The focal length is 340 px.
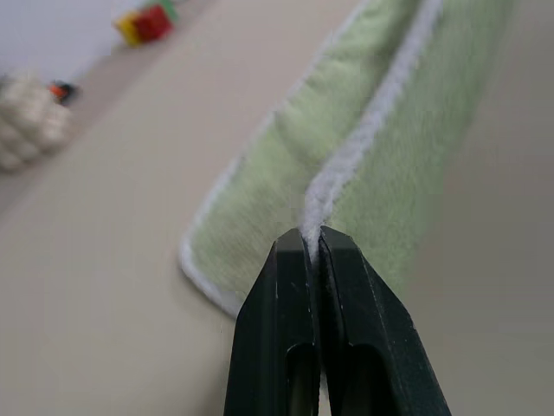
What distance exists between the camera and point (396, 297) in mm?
67

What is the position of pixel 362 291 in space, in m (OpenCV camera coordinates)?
(0.017, 0.016, 0.066)

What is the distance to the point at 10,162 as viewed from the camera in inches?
16.34

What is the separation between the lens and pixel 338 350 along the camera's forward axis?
0.199ft

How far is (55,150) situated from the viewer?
0.395 meters

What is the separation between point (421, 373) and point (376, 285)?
18 mm

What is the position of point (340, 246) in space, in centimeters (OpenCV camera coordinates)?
(1.4, 0.8, 7.7)

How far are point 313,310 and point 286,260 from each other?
0.015 meters

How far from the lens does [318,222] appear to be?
9.7 cm

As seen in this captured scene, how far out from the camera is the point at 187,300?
178mm

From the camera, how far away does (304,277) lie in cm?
7.0

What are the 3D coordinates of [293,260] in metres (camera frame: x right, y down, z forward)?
(0.003, 0.011, 0.075)

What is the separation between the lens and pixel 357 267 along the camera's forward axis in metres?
0.071

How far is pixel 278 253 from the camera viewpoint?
0.252 ft
